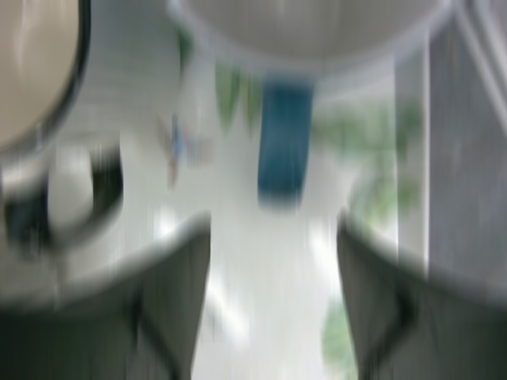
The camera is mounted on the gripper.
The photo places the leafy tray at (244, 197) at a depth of 196 mm.
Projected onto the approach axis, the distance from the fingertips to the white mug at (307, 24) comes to 96 mm.
